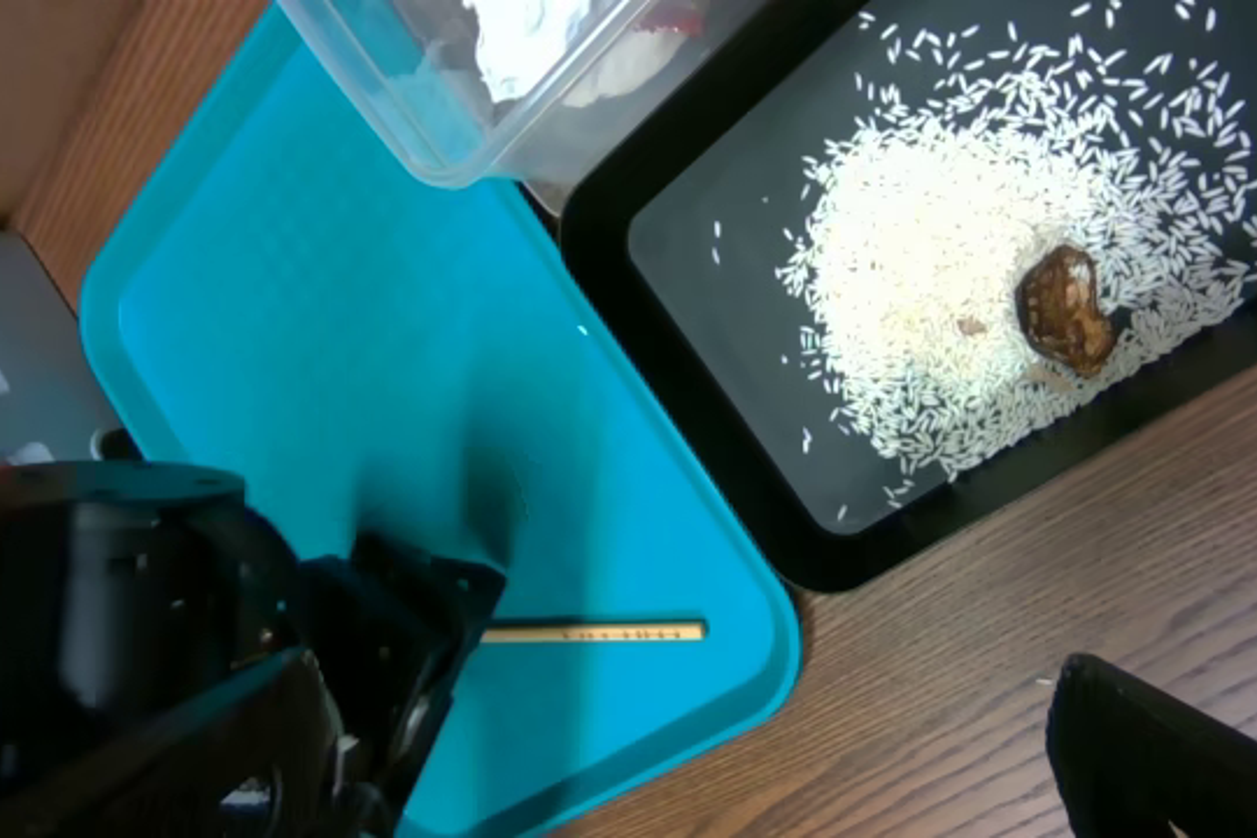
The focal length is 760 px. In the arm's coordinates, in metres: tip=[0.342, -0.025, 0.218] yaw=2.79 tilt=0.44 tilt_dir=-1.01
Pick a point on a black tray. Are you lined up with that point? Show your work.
Black tray: at (827, 559)
Going straight down, the gripper lands at: (883, 417)
Gap right in the image ~ -0.020 m
Gap up in the image ~ -0.059 m
Image right, in the arm's axes = (cos(yaw), sin(yaw)) = (cos(2.79), sin(2.79)) = (-0.939, 0.344)
Image up, in the arm's axes = (-sin(yaw), cos(yaw)) = (-0.344, -0.939)
Move = gap right * image right + gap up * image up = -0.020 * (-0.939, 0.344) + (-0.059) * (-0.344, -0.939) = (0.039, 0.049) m
Target = tip + move = (0.342, -0.025) + (0.039, 0.049) = (0.381, 0.024) m
Distance to move = sqrt(0.039**2 + 0.049**2) = 0.063 m
Lined up (within 0.02 m)? 0.063 >= 0.02, so no
